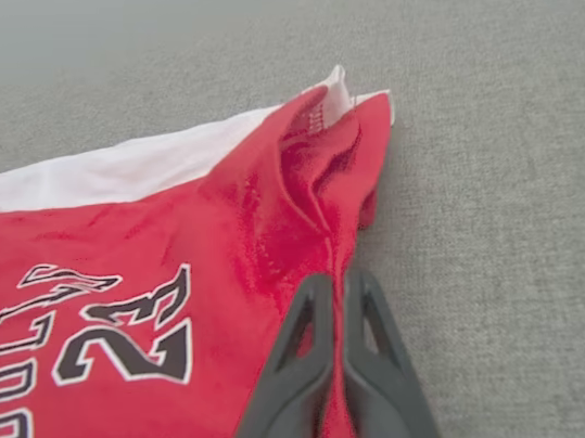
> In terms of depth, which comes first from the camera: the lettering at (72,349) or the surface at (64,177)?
The lettering at (72,349)
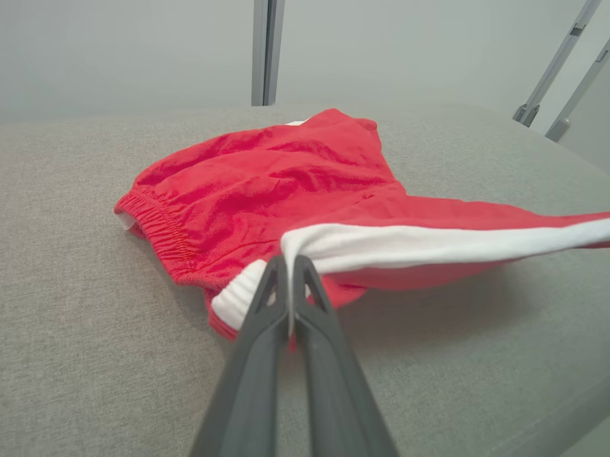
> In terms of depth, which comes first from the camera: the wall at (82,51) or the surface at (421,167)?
The surface at (421,167)
